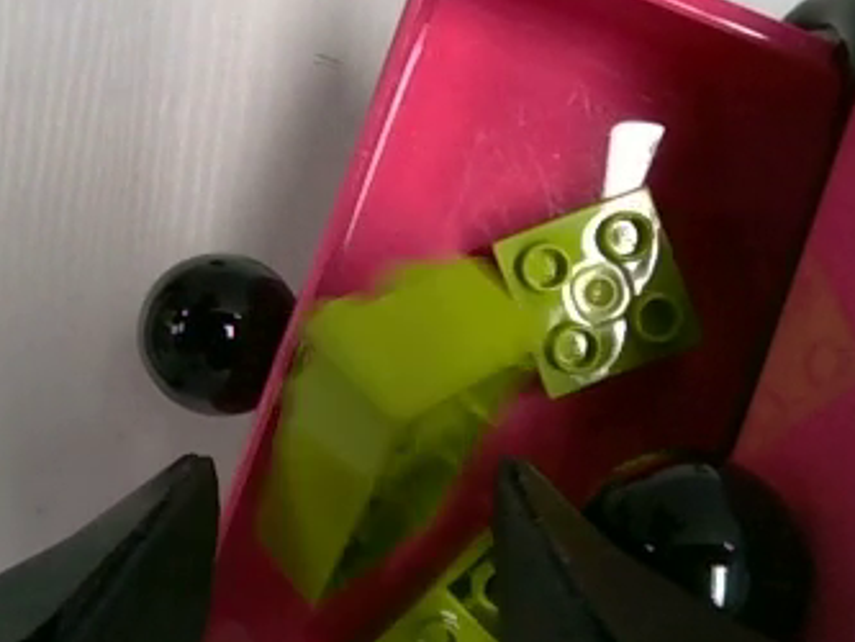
Prompt: distance from fingertips to the drawer near (460, 121)?
Response: ~83 mm.

Prompt: please estimate depth for the blurred yellow-green lego near (376, 409)
Response: ~163 mm.

Prompt: how far sideways is the blurred yellow-green lego near (376, 409) from the tool tip
Response: 3 mm to the right.

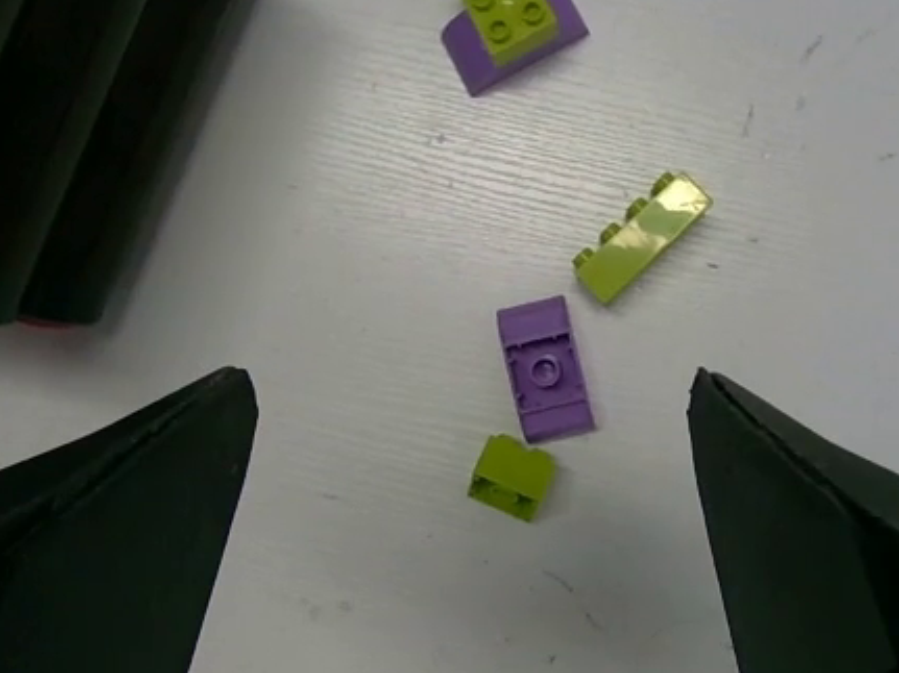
Prompt: distance from fingertips to the long yellow-green brick near (641, 236)?
Response: ~213 mm.

Prompt: please estimate depth for the small yellow-green brick near (509, 476)
Response: ~349 mm.

Prompt: how far sideways is the small yellow-green brick near (509, 476) from the tool tip
Response: 8 mm to the right.

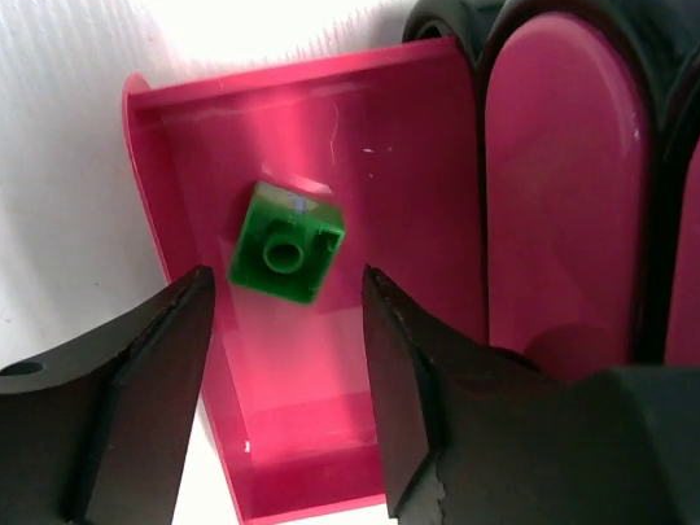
Prompt: distance from fingertips to the dark green brick near (287, 244)?
Response: ~22 mm.

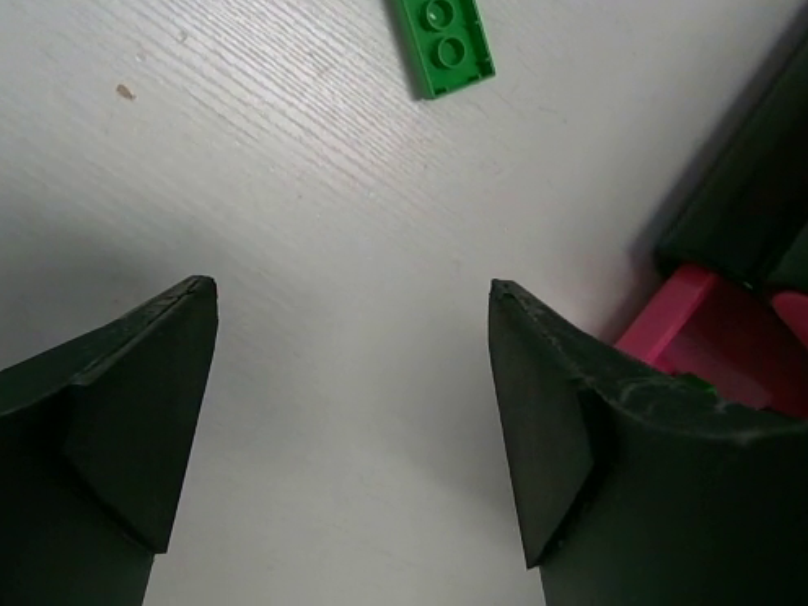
Prompt: distance from fingertips to the green flat plate near (437, 12)?
Response: ~160 mm.

